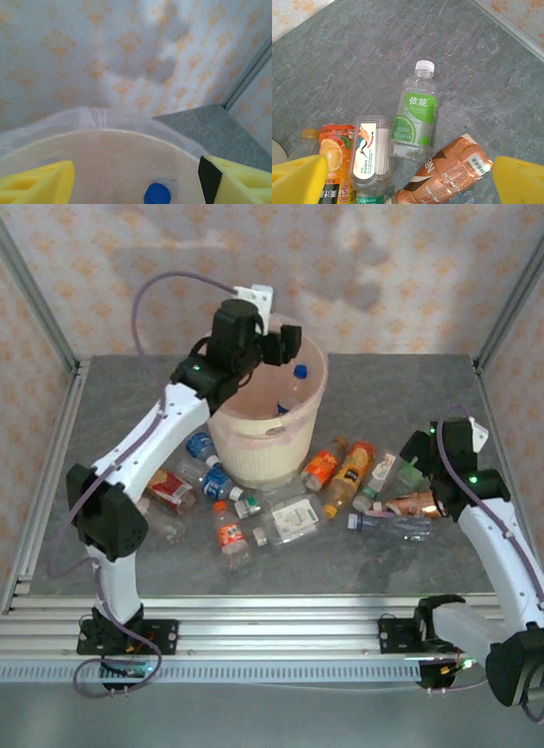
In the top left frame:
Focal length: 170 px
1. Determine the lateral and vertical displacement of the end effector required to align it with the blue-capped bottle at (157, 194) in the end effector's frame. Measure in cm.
To aim the arm at the blue-capped bottle at (157, 194), jog it 2.6 cm right and 11.4 cm down.
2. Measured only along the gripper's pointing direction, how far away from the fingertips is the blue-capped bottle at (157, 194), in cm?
Counting only the direction the gripper points, the blue-capped bottle at (157, 194) is ahead of the jaw tips by 6.2 cm.
